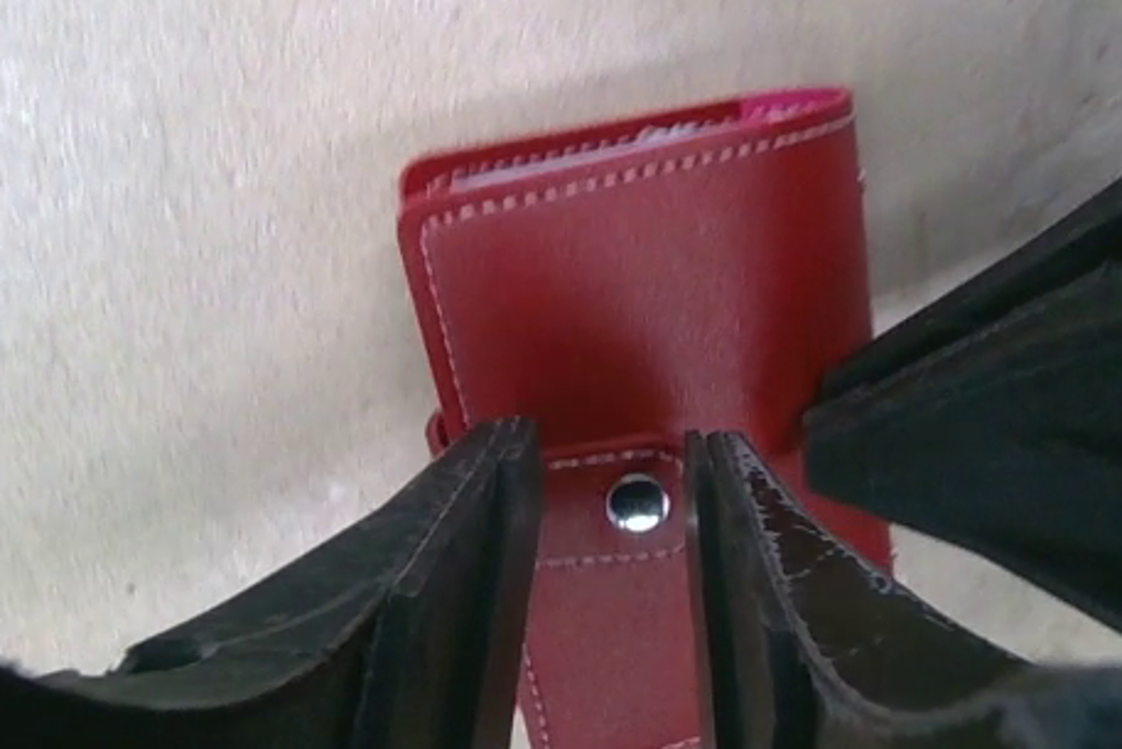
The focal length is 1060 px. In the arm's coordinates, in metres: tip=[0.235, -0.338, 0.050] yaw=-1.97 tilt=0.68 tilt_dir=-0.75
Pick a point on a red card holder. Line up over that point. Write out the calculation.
Red card holder: at (639, 246)
Going straight down, the gripper lands at: (589, 409)
Offset right in the picture ≈ 0.008 m
Offset up in the picture ≈ 0.025 m
Picture right, in the arm's axes = (cos(yaw), sin(yaw)) = (cos(-1.97), sin(-1.97)) = (-0.389, -0.921)
Picture up, in the arm's axes = (-sin(yaw), cos(yaw)) = (0.921, -0.389)
Move = offset right × picture right + offset up × picture up = 0.008 × (-0.389, -0.921) + 0.025 × (0.921, -0.389) = (0.020, -0.017) m
Goal = tip + move = (0.235, -0.338) + (0.020, -0.017) = (0.255, -0.355) m
Length of the move = √(0.020² + (-0.017)²) = 0.026 m
Lined up before moving (within 0.02 m)? 0.026 ≥ 0.02, so no
